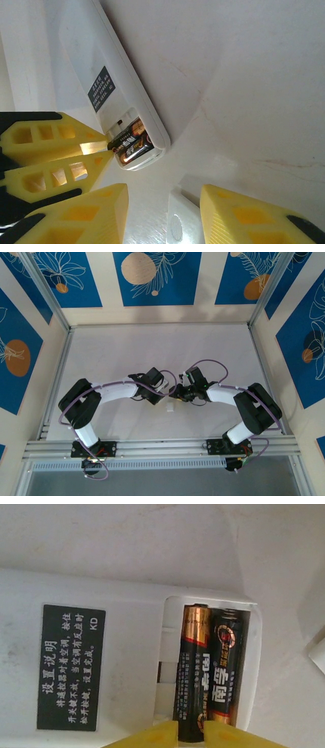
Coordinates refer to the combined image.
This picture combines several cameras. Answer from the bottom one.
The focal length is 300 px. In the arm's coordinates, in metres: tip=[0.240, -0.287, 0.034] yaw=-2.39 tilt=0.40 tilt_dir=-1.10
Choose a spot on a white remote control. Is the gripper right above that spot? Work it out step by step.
White remote control: at (27, 603)
Going straight down, the gripper lands at: (191, 735)
Offset right in the image: about -0.046 m
Offset up in the image: about 0.043 m
Image right, in the arm's axes = (cos(yaw), sin(yaw)) = (cos(-2.39), sin(-2.39)) = (-0.731, -0.683)
Image up, in the arm's axes = (-sin(yaw), cos(yaw)) = (0.683, -0.731)
Move = offset right * image right + offset up * image up = -0.046 * (-0.731, -0.683) + 0.043 * (0.683, -0.731) = (0.063, 0.000) m
New position = tip + move = (0.240, -0.287) + (0.063, 0.000) = (0.303, -0.287) m
Length of the move = sqrt(0.063^2 + 0.000^2) = 0.063 m
Lined up (within 0.02 m)? 0.063 >= 0.02, so no
